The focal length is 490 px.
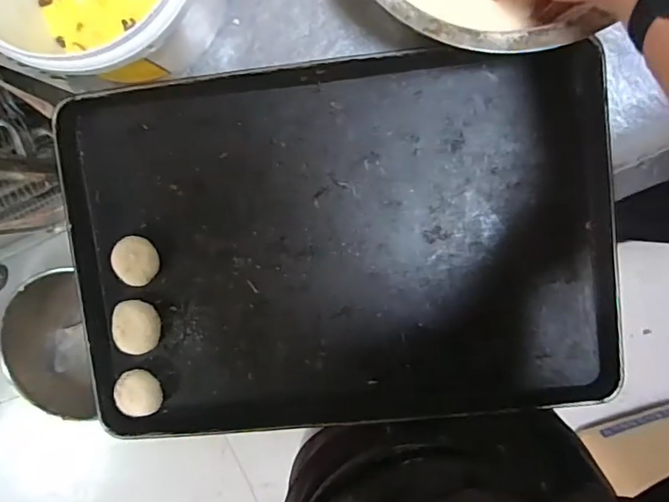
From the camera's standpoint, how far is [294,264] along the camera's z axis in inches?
22.81

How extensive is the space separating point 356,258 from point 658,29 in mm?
345

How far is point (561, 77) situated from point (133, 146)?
0.49 metres

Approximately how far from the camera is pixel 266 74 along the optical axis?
542 millimetres

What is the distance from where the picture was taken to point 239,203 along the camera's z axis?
57.7cm

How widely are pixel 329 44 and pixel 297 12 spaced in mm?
48

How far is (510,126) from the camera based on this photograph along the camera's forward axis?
54.3 cm

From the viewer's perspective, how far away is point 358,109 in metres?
0.55

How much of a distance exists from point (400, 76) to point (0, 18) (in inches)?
17.24

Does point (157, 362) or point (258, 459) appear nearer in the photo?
point (157, 362)

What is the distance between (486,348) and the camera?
22.25 inches

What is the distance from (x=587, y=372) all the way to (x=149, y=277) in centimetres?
51.6

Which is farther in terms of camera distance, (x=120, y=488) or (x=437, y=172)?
(x=120, y=488)

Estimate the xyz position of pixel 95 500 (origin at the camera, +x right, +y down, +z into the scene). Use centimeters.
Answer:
(-77.0, 80.4, 157.2)

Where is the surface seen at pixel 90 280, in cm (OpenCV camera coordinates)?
(-28.8, 3.5, 57.6)

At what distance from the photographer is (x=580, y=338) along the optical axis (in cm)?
55.2

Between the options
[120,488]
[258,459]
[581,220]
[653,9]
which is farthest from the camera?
[120,488]

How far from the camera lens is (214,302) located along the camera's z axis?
1.925 ft

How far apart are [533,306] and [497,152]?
18.2 centimetres

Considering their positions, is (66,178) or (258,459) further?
(258,459)

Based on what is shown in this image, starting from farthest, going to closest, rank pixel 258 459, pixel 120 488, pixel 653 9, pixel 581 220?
pixel 120 488, pixel 258 459, pixel 581 220, pixel 653 9

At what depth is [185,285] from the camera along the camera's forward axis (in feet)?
1.92

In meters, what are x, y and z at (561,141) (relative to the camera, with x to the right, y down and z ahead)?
(0.249, -0.121, 0.536)
